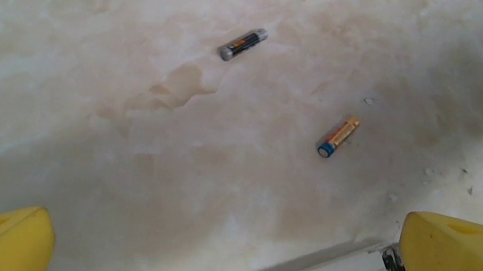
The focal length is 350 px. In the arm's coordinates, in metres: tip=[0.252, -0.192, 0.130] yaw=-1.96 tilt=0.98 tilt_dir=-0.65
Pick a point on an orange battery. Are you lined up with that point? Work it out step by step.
Orange battery: pixel (338, 136)
Spot straight below the gripper: (149, 254)
Error right in the image: about 0.126 m
Error up in the image: about 0.082 m
Image right, in the arm's axes = (cos(yaw), sin(yaw)) = (cos(-1.96), sin(-1.96)) = (-0.379, -0.925)
Image up, in the arm's axes = (-sin(yaw), cos(yaw)) = (0.925, -0.379)
Move = error right * image right + error up * image up = 0.126 * (-0.379, -0.925) + 0.082 * (0.925, -0.379) = (0.028, -0.148) m
Goal = tip + move = (0.252, -0.192) + (0.028, -0.148) = (0.280, -0.340) m
Distance to move = sqrt(0.028^2 + (-0.148)^2) = 0.151 m
Lined up (within 0.02 m)? 0.151 >= 0.02, so no
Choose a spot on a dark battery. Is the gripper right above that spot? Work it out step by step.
Dark battery: pixel (242, 45)
Spot straight below the gripper: (149, 254)
Error right in the image: about 0.051 m
Error up in the image: about 0.143 m
Image right, in the arm's axes = (cos(yaw), sin(yaw)) = (cos(-1.96), sin(-1.96)) = (-0.379, -0.925)
Image up, in the arm's axes = (-sin(yaw), cos(yaw)) = (0.925, -0.379)
Move = error right * image right + error up * image up = 0.051 * (-0.379, -0.925) + 0.143 * (0.925, -0.379) = (0.113, -0.101) m
Goal = tip + move = (0.252, -0.192) + (0.113, -0.101) = (0.365, -0.293) m
Distance to move = sqrt(0.113^2 + (-0.101)^2) = 0.152 m
Lined up (within 0.02 m)? 0.152 >= 0.02, so no
